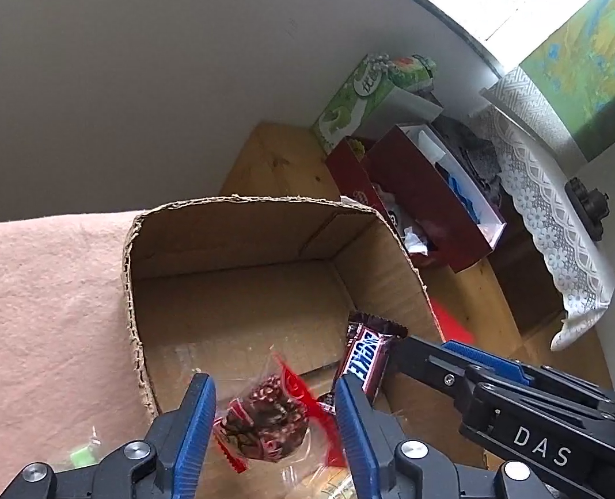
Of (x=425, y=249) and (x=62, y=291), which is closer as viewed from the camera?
(x=62, y=291)

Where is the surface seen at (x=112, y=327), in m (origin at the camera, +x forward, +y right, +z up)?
(0.173, -0.109, -0.042)

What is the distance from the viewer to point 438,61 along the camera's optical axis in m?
0.760

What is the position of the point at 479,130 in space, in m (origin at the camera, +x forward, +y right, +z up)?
(1.010, 0.558, 0.396)

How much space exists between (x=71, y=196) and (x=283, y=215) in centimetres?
74.1

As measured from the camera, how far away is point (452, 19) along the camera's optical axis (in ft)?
2.079

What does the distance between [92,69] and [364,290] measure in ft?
1.874

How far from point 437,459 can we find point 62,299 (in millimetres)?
195

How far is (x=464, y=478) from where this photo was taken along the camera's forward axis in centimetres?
6.7

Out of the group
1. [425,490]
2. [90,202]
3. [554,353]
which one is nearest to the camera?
[425,490]

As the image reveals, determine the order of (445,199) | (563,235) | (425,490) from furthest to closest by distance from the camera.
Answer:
(563,235), (445,199), (425,490)

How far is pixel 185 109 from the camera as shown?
656 mm

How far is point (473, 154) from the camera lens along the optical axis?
89.9 cm

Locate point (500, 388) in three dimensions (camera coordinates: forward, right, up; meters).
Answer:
(0.107, 0.071, -0.047)

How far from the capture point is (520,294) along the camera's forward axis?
3.992ft

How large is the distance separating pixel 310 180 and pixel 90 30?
0.530 m

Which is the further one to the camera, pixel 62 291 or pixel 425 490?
pixel 62 291

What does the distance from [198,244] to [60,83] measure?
53.3 centimetres

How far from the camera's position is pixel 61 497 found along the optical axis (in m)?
0.050

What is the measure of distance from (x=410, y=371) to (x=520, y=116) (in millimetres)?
1219

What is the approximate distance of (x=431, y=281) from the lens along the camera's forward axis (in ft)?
2.593

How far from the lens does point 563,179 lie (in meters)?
1.185

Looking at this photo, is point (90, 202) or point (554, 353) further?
point (554, 353)
